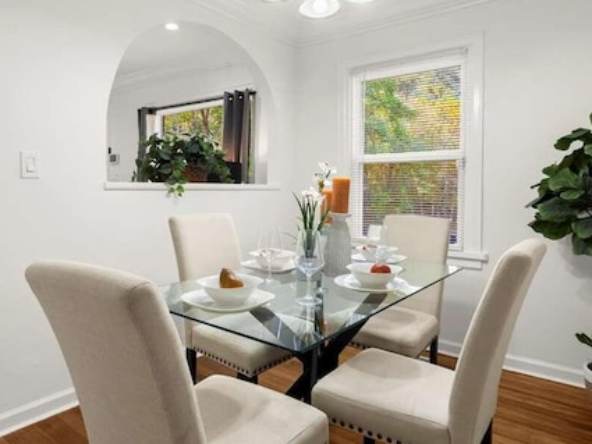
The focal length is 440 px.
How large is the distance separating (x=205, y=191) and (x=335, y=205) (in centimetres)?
125

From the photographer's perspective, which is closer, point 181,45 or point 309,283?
point 309,283

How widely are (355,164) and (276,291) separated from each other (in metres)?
1.97

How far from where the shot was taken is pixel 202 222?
2.31 meters

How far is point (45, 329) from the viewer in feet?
7.26

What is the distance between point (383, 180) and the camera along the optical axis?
342 cm

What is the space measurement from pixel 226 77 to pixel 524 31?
3.20 metres

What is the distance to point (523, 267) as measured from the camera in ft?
3.70

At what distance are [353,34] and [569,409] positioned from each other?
287 cm

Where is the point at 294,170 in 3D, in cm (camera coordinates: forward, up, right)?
(378, 45, -2)

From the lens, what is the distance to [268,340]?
1.26 m

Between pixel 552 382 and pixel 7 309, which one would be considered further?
pixel 552 382

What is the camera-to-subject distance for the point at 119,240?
8.21 ft

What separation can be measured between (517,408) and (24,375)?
2.53m

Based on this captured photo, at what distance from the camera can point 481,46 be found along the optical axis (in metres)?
2.87

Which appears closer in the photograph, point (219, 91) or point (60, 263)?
point (60, 263)

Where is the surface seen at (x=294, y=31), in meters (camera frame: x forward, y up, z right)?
(3.57, 1.59, -0.02)

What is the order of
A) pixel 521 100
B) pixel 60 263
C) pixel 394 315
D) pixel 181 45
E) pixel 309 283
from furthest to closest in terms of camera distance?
pixel 181 45
pixel 521 100
pixel 394 315
pixel 309 283
pixel 60 263

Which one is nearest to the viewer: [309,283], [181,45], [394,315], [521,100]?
[309,283]

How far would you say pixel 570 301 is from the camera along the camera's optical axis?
8.68 feet

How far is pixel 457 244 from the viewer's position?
3.08 meters

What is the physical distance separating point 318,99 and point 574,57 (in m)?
1.80

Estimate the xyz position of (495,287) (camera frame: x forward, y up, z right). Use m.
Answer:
(1.13, -0.17, 0.51)
